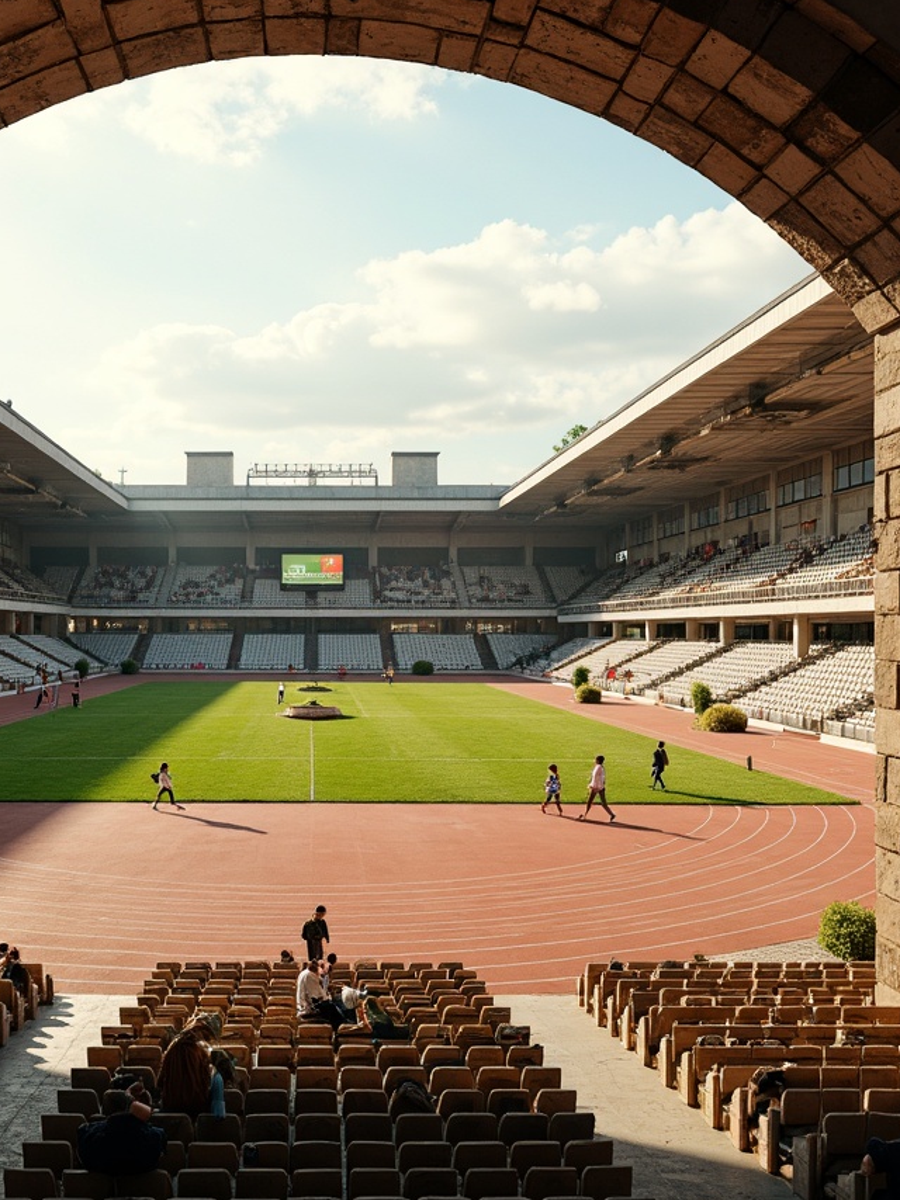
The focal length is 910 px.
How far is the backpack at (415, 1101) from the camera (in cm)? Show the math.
Edge pixels: (389, 1103), (434, 1103)
Real size ≈ 32.3 cm
Size in pixels = 434 - 389 = 45 px
Distance from the camera = focal length × real size / size in pixels = 910 × 32.3 / 45 = 653.2 cm
